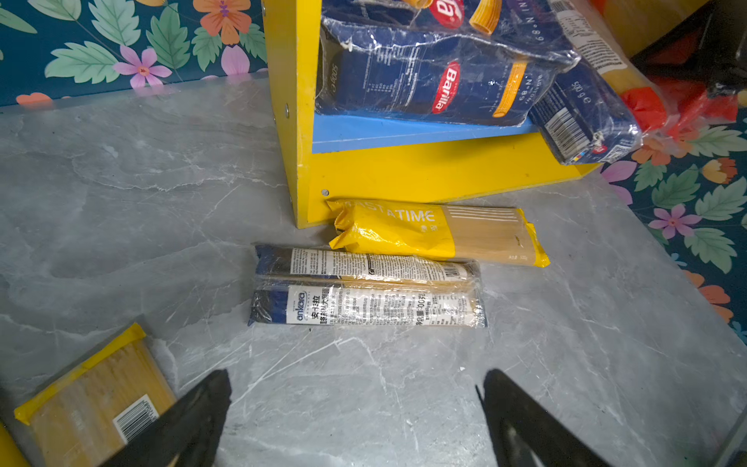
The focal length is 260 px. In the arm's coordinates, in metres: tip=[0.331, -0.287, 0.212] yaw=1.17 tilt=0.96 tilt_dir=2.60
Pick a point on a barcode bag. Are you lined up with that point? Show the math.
Barcode bag: pixel (92, 411)
Going straight down, the gripper lands at: (317, 384)
Error right in the image ≈ -0.178 m
Error up in the image ≈ -0.016 m
Image right, in the arm's axes = (cos(yaw), sin(yaw)) = (cos(1.17), sin(1.17)) = (0.390, 0.921)
Image up, in the arm's axes = (-sin(yaw), cos(yaw)) = (-0.921, 0.390)
Move = error right * image right + error up * image up = -0.178 * (0.390, 0.921) + (-0.016) * (-0.921, 0.390) = (-0.055, -0.170) m
Goal = tip + move = (0.331, -0.287) + (-0.055, -0.170) = (0.276, -0.457) m
Length of the move = sqrt((-0.055)^2 + (-0.170)^2) = 0.179 m
Lined up (within 0.02 m)? 0.179 >= 0.02, so no
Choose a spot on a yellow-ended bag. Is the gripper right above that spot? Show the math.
Yellow-ended bag: pixel (382, 227)
Going straight down, the gripper lands at: (317, 384)
Error right in the image ≈ 0.059 m
Error up in the image ≈ 0.147 m
Image right, in the arm's axes = (cos(yaw), sin(yaw)) = (cos(1.17), sin(1.17)) = (0.390, 0.921)
Image up, in the arm's axes = (-sin(yaw), cos(yaw)) = (-0.921, 0.390)
Move = error right * image right + error up * image up = 0.059 * (0.390, 0.921) + 0.147 * (-0.921, 0.390) = (-0.112, 0.112) m
Goal = tip + move = (0.331, -0.287) + (-0.112, 0.112) = (0.219, -0.175) m
Length of the move = sqrt((-0.112)^2 + 0.112^2) = 0.158 m
Lined up (within 0.02 m)? 0.158 >= 0.02, so no
